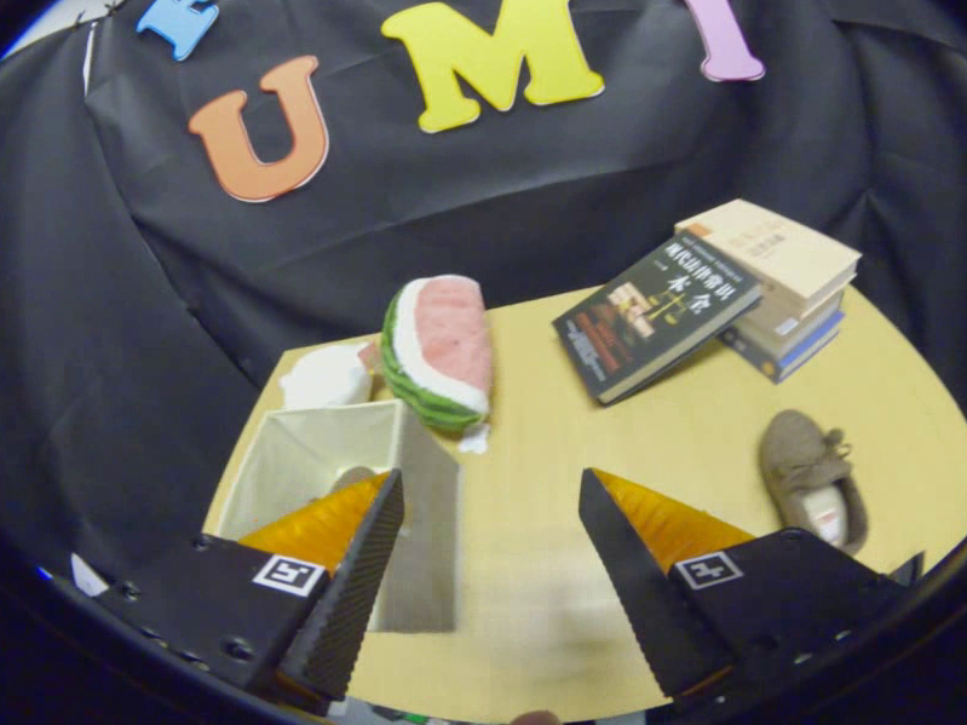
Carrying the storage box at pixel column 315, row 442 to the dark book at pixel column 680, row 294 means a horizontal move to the right in the frame.
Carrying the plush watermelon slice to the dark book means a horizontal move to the right in the frame.
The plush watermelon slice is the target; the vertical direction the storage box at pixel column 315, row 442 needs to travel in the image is up.
